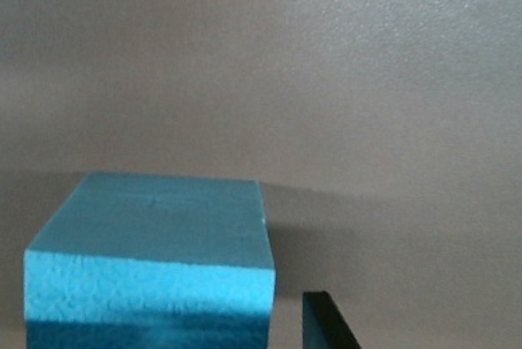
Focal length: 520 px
Q1. Euclidean distance, fingertips → the light blue block seen at (151, 317)?
a. 22 mm
b. 42 mm
A1. b

